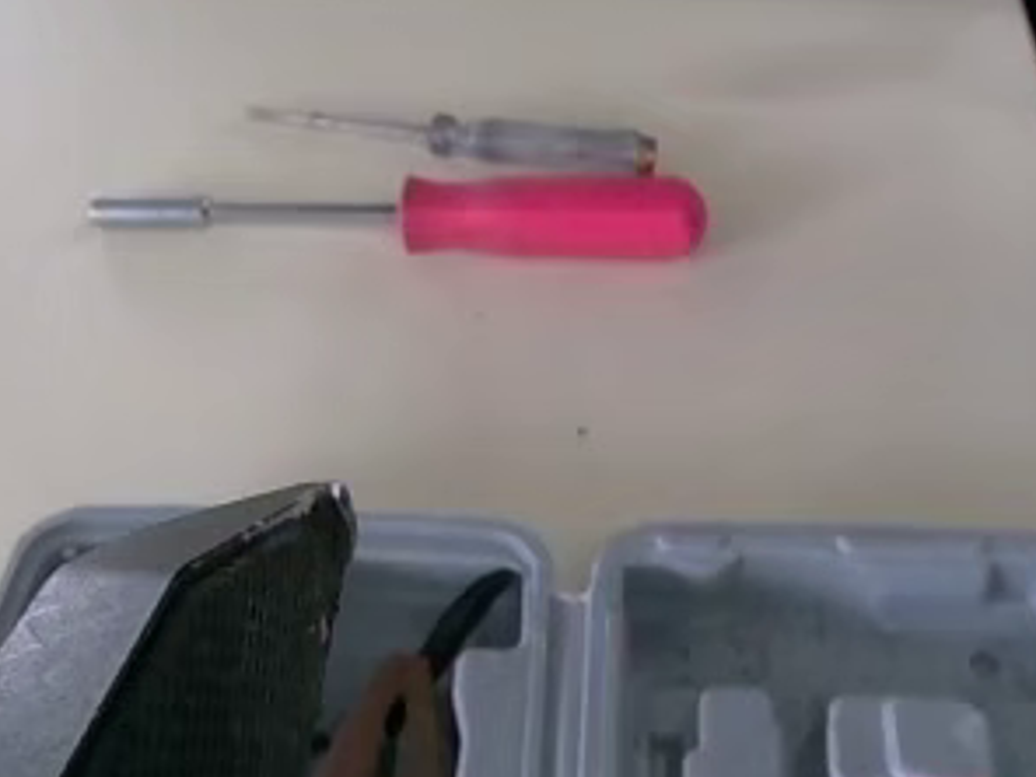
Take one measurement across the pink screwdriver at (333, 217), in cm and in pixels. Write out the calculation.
Actual span ≈ 17.2 cm
Edge pixels: (89, 217), (705, 217)
Span in the image = 705 - 89 = 616 px
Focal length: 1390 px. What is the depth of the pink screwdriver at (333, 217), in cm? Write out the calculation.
Depth = focal length * actual span / span in the image = 1390 * 17.2 / 616 = 38.8 cm
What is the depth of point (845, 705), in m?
0.291
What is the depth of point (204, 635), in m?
0.074
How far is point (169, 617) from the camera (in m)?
0.071
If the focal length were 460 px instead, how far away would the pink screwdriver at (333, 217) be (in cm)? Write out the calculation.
Depth = focal length * actual span / span in the image = 460 * 17.2 / 616 = 12.8 cm
